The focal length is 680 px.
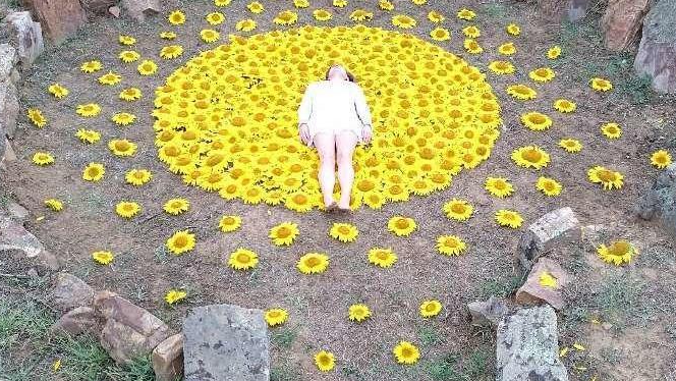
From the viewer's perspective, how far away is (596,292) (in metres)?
5.15

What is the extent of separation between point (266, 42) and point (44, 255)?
4090 millimetres

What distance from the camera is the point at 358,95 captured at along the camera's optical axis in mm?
6816

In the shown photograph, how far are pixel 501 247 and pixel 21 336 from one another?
3907 mm

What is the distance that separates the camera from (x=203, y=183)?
260 inches

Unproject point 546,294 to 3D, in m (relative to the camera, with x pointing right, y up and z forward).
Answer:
(1.58, -0.79, 5.06)

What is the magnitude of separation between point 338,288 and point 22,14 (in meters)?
5.33

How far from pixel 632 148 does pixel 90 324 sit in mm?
5547

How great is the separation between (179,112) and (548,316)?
4606 millimetres

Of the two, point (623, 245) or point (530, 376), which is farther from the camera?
point (623, 245)

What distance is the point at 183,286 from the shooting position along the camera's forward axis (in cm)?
567

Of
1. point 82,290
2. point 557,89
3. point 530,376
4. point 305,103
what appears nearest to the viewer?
point 530,376

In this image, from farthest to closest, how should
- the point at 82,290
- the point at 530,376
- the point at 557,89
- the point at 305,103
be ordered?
1. the point at 557,89
2. the point at 305,103
3. the point at 82,290
4. the point at 530,376

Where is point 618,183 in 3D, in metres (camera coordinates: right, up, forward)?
(2.74, 0.06, 6.48)

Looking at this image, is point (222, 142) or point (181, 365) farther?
point (222, 142)

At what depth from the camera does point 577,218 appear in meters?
6.09

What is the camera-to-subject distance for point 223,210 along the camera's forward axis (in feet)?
20.9

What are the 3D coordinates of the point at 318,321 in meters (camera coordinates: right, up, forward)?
(-0.16, -1.04, 5.40)

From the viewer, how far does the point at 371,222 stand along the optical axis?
631 cm

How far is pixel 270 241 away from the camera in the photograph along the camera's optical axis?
6063 mm

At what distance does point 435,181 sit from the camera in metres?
6.65

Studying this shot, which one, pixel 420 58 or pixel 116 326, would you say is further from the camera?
pixel 420 58

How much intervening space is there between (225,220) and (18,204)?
1.88 meters
